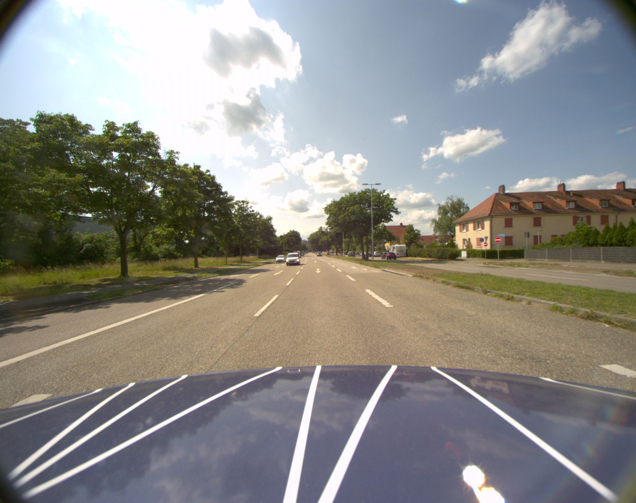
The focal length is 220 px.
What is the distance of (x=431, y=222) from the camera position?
54024 millimetres

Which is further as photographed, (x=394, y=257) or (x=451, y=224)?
(x=451, y=224)

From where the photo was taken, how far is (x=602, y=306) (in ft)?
17.1

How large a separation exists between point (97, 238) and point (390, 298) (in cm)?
4209

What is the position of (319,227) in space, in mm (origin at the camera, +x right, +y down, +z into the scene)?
(227, -8481, 71967)

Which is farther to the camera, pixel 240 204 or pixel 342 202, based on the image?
pixel 240 204

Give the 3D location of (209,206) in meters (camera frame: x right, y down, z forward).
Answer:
(-14.45, -6.19, 29.34)

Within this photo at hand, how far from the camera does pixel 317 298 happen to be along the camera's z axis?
8415 mm

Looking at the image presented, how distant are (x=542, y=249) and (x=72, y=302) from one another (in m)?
35.4

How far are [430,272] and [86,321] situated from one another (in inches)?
617

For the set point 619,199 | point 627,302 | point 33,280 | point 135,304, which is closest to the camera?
point 627,302

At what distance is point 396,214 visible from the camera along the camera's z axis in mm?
30270

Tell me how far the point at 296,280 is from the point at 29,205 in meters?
12.6

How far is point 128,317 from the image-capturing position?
22.7 feet

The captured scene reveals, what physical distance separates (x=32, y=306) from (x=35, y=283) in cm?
932

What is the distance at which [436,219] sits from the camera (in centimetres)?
5270

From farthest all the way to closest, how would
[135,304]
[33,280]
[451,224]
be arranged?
[451,224] > [33,280] > [135,304]

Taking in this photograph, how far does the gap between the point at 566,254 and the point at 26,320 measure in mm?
34221

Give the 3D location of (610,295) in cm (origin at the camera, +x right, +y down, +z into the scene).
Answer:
(854, 122, 655)

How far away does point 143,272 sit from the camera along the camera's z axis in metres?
19.4

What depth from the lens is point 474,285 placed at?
343 inches

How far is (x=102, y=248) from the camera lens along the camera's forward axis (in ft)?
103

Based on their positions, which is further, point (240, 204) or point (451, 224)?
point (451, 224)
